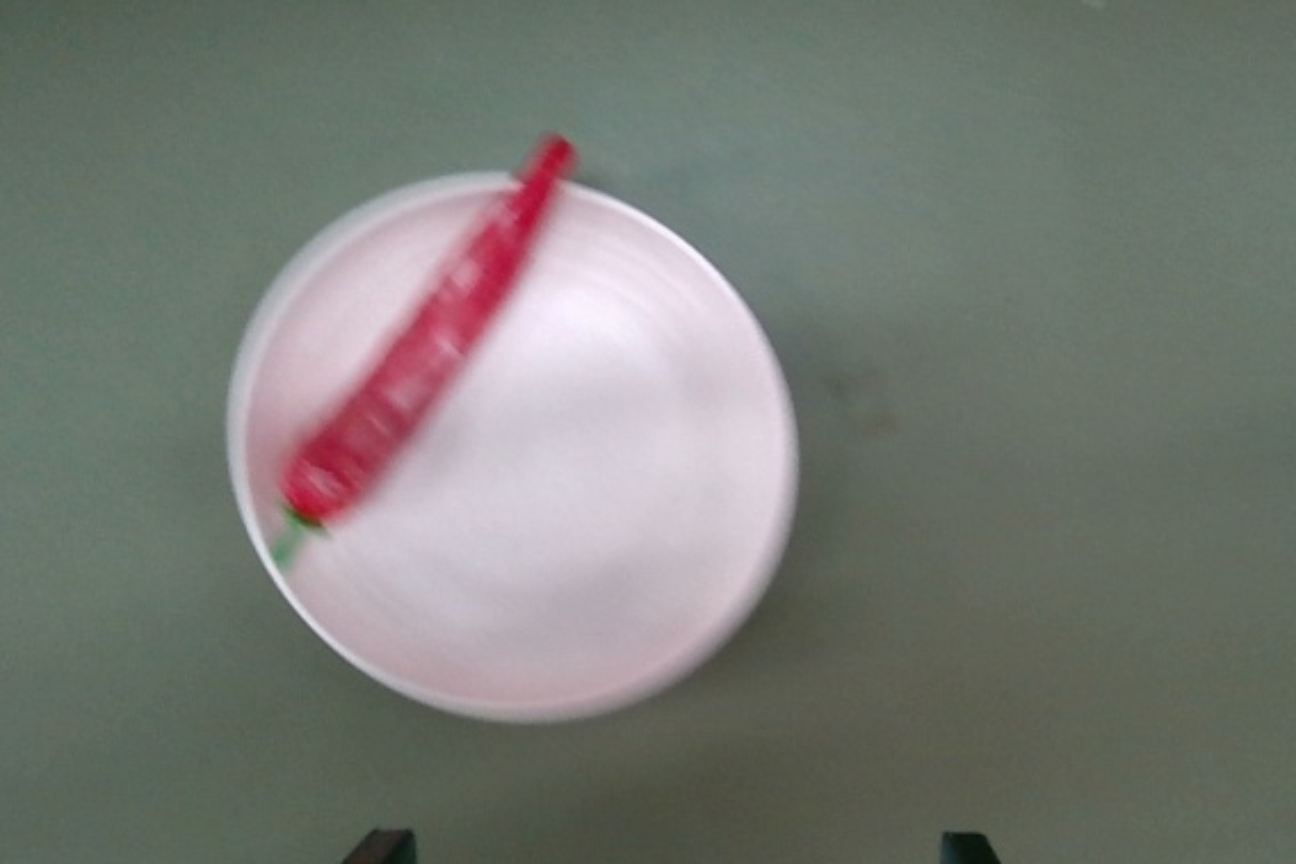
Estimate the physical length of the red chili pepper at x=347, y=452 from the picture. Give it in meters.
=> Roughly 0.145 meters.
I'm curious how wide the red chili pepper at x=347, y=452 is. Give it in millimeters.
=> Roughly 23 millimeters.
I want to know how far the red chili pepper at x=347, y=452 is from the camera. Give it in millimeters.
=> Roughly 310 millimeters.
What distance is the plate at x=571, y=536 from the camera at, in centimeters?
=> Roughly 35.0 centimeters.
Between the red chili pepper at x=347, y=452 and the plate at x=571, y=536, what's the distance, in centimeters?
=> Roughly 8.7 centimeters.
